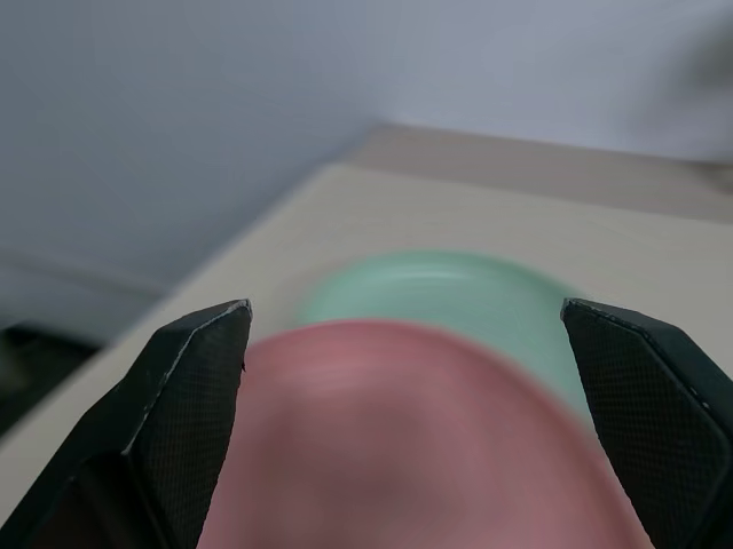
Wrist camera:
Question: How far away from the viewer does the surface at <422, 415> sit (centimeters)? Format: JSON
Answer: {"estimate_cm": 20.4}

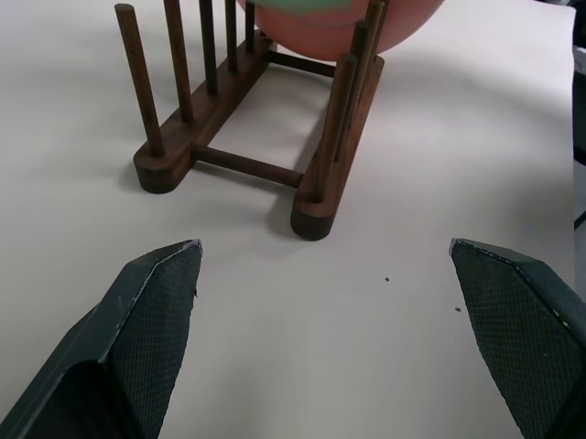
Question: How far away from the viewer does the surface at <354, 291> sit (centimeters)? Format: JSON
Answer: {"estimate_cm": 17.9}

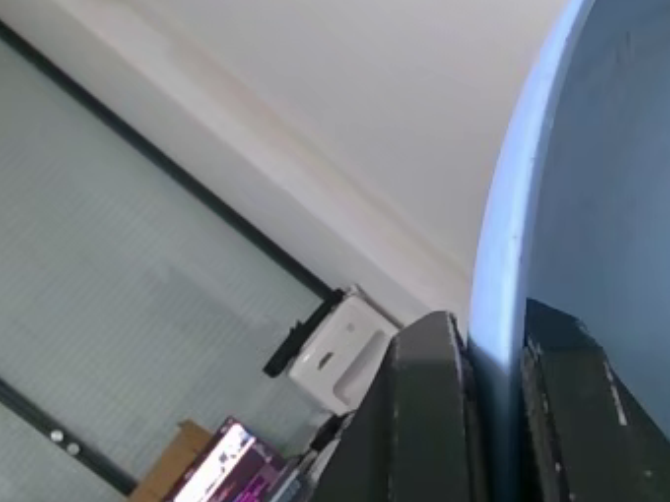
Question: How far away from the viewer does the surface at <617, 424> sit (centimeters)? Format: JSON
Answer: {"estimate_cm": 6.6}

